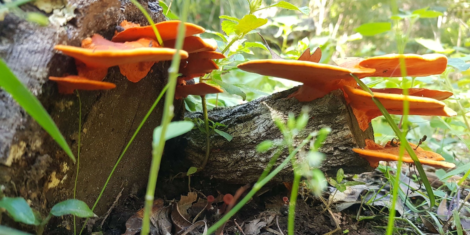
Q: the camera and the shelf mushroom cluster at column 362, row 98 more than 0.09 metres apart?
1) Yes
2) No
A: 1) Yes
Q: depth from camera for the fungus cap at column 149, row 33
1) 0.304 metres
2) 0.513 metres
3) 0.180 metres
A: 3) 0.180 metres
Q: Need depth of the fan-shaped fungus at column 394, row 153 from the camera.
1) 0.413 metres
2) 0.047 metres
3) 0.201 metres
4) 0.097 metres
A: 3) 0.201 metres
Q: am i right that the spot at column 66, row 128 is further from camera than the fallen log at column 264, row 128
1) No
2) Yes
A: 1) No
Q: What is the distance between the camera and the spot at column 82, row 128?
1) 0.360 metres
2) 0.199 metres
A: 2) 0.199 metres
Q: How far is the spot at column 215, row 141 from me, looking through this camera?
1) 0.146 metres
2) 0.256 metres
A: 2) 0.256 metres
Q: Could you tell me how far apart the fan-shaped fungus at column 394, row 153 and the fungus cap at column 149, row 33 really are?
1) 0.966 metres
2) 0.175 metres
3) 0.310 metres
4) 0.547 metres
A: 2) 0.175 metres
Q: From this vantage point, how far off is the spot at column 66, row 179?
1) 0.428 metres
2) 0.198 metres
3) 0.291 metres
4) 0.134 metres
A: 2) 0.198 metres
